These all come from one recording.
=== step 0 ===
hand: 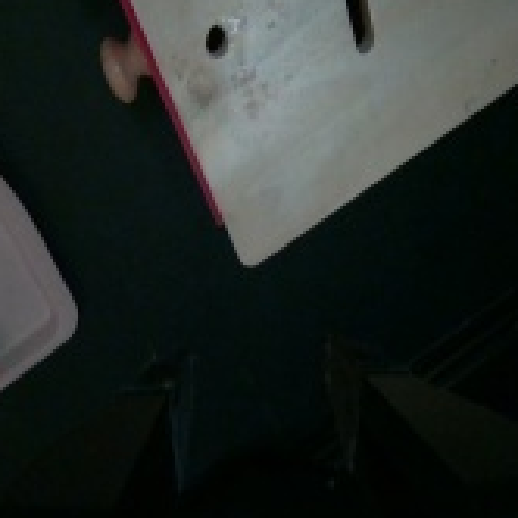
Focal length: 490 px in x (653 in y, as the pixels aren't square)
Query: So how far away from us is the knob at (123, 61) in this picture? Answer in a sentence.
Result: The distance between the lens and the knob at (123, 61) is 234 mm.
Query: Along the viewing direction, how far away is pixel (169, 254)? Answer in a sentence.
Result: The z-distance from the camera to pixel (169, 254) is 345 mm.
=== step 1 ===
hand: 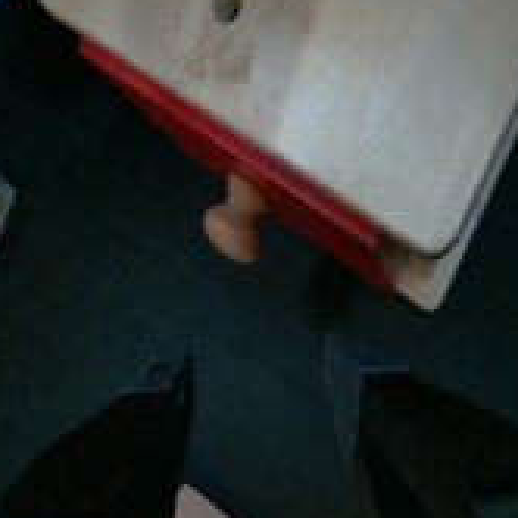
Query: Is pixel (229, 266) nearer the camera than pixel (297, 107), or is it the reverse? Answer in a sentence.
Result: Of pixel (229, 266) and pixel (297, 107), the lower depth value goes to pixel (297, 107).
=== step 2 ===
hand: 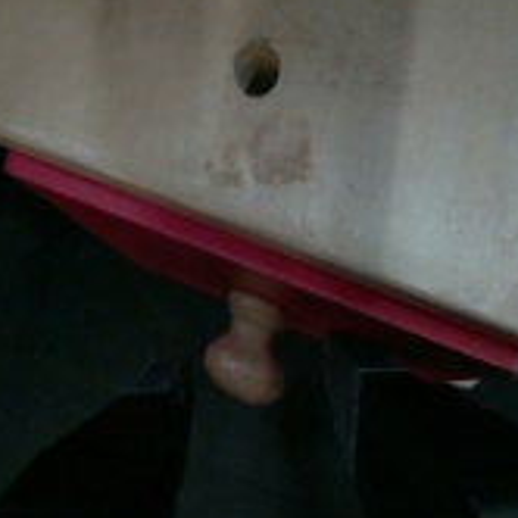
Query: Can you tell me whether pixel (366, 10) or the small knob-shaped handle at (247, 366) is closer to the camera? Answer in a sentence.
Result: Looking at pixel (366, 10) and the small knob-shaped handle at (247, 366), what sits nearer the lens is pixel (366, 10).
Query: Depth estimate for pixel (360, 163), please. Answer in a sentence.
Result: The distance from the camera to pixel (360, 163) is 92 mm.
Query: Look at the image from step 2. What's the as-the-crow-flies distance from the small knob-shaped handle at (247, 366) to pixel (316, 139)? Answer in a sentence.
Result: Taking depth into account, the small knob-shaped handle at (247, 366) and pixel (316, 139) are 61 mm apart.
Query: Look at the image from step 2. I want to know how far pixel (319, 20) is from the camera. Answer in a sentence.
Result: The distance between the camera and pixel (319, 20) comes out to 97 mm.
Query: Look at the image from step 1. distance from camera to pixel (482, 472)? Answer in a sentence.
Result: Looking through the camera, pixel (482, 472) is about 76 mm away.
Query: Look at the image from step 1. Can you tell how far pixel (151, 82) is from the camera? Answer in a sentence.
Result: Looking through the camera, pixel (151, 82) is about 159 mm away.
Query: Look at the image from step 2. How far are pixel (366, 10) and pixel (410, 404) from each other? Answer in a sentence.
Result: The Euclidean distance from pixel (366, 10) to pixel (410, 404) measures 58 mm.
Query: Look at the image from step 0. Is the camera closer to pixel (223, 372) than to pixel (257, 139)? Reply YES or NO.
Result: NO.
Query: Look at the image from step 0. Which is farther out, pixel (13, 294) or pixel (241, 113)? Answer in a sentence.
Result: Comparing pixel (241, 113) and pixel (13, 294), the more distant object is pixel (13, 294).
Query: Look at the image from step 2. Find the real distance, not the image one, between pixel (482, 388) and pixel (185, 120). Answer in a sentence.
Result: A string stretched from pixel (482, 388) to pixel (185, 120) would measure 143 mm.
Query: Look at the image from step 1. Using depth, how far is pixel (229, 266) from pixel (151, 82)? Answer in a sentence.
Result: Going straight from pixel (229, 266) to pixel (151, 82) covers 108 mm.
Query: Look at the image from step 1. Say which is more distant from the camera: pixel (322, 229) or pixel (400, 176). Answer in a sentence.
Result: Between pixel (322, 229) and pixel (400, 176), the object deeper in the scene is pixel (322, 229).
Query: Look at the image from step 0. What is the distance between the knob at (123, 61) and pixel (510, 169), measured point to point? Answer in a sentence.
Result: Between the knob at (123, 61) and pixel (510, 169), the distance is 317 mm.
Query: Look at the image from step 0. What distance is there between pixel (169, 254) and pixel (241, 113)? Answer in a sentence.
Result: Measured in 3D, the distance from pixel (169, 254) to pixel (241, 113) is 154 mm.
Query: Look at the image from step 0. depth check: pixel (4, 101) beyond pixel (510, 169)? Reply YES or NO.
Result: NO.
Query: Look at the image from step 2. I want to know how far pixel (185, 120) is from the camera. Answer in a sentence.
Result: Relative to the camera, pixel (185, 120) sits at a depth of 98 mm.
